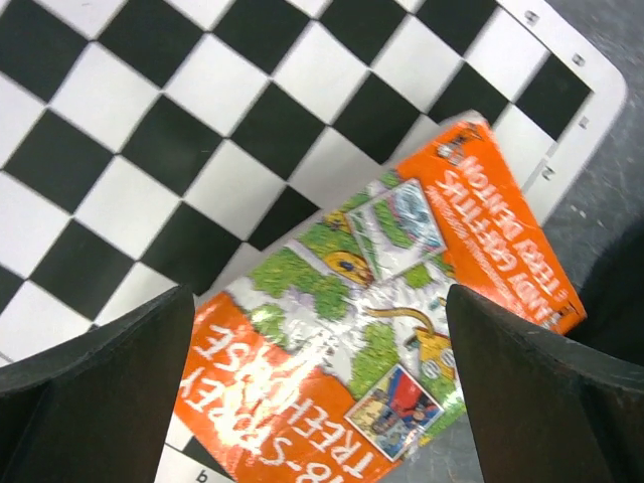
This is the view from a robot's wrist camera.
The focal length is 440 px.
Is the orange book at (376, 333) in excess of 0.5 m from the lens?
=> No
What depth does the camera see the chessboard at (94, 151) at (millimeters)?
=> Looks like 206 mm.
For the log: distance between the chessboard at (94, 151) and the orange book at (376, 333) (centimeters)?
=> Roughly 16.1 cm.
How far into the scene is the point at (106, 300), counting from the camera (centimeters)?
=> 21.2 cm from the camera.
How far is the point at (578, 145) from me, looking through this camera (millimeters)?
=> Its depth is about 250 mm.
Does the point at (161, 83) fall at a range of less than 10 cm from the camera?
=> No
